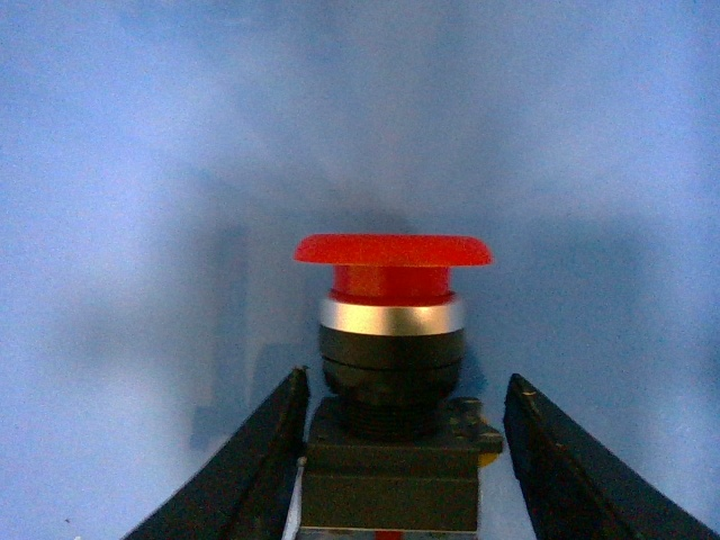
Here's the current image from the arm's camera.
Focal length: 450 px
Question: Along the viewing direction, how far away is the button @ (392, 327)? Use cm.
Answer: 8.3 cm.

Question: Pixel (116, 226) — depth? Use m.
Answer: 0.117 m.

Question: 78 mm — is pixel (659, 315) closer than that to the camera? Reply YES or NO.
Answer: NO.

